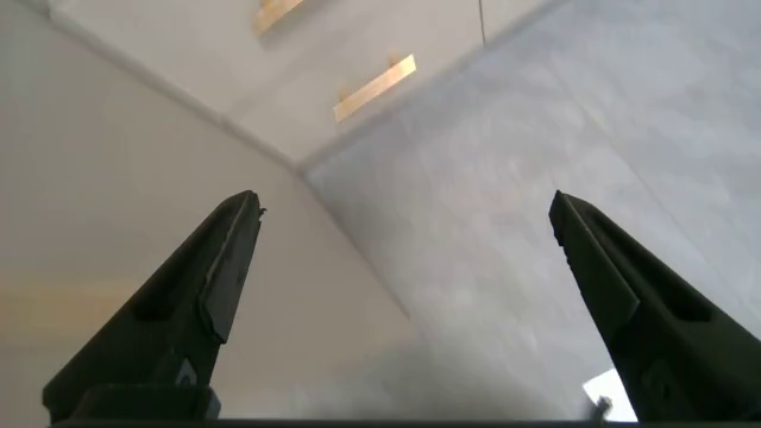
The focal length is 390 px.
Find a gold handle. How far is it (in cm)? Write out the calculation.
Position in the image: (402, 69)
Endpoints: (334, 115), (414, 61)
Size in the image = sqrt((414 - 334)^2 + (115 - 61)^2) = 97 px
Real size: about 15.6 cm
Distance = focal length * real size / size in the image = 390 * 15.6 / 97 = 62.7 cm
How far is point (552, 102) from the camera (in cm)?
72.6
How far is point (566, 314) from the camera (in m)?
0.622
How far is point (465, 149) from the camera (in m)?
0.763
